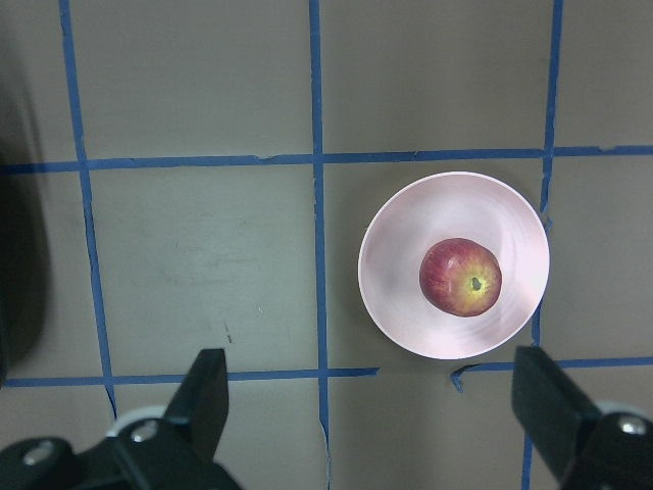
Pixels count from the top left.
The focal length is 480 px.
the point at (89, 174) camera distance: 0.48 metres
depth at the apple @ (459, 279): 0.44 metres
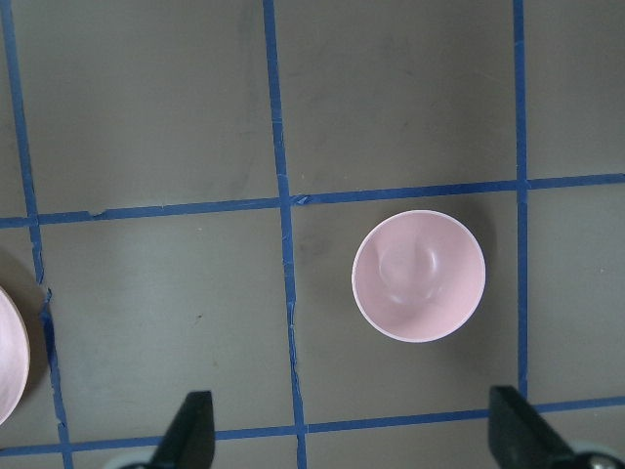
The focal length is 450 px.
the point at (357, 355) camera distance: 0.46 metres
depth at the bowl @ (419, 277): 0.45 metres
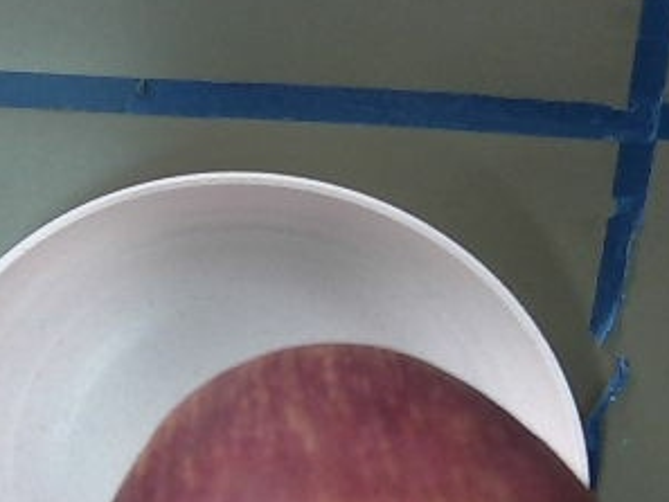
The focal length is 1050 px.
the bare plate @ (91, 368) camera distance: 0.30 metres
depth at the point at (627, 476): 0.32 metres
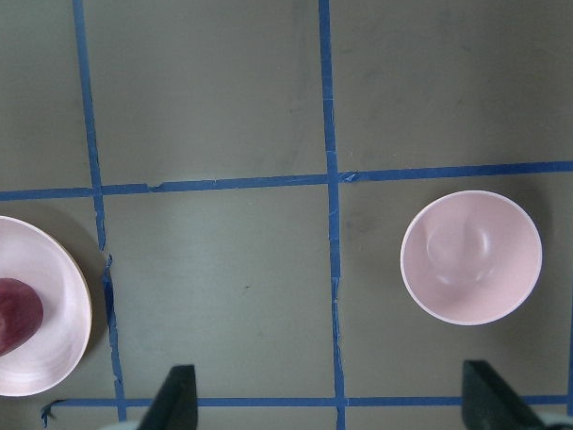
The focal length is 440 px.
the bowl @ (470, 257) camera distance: 0.42 metres
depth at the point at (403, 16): 0.40 metres
